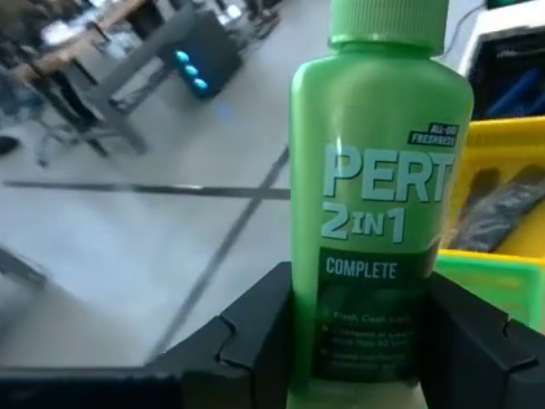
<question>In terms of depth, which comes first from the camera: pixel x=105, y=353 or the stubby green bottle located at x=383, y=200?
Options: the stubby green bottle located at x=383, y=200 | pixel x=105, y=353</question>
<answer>the stubby green bottle located at x=383, y=200</answer>
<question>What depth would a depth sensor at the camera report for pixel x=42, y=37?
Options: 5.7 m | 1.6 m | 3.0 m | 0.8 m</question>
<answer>3.0 m</answer>
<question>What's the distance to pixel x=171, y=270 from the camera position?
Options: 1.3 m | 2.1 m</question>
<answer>2.1 m</answer>
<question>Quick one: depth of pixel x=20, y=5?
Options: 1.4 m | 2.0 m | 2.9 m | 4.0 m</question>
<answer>2.9 m</answer>
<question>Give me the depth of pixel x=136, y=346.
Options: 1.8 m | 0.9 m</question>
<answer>1.8 m</answer>
